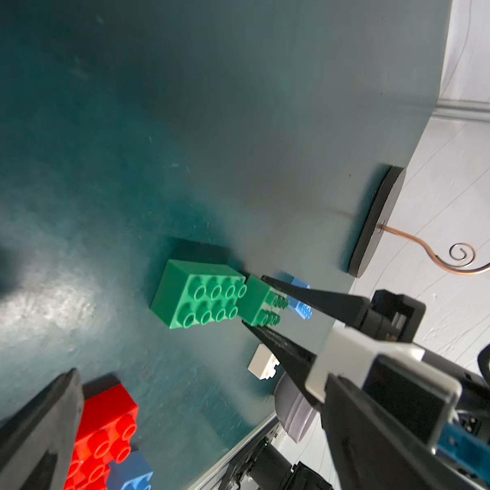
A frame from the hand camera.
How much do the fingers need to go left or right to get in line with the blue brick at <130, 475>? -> left by 5.0 cm
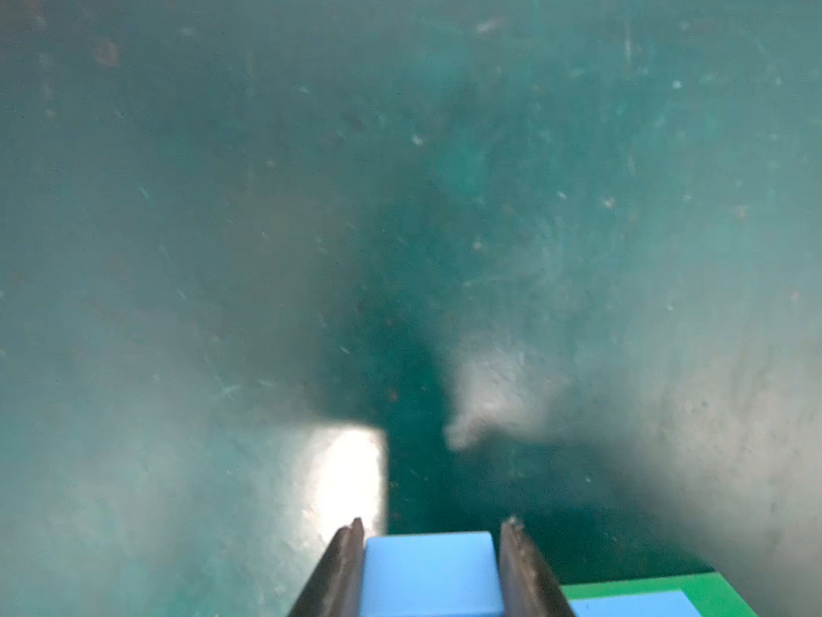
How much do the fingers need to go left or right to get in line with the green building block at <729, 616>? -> right by 9.3 cm
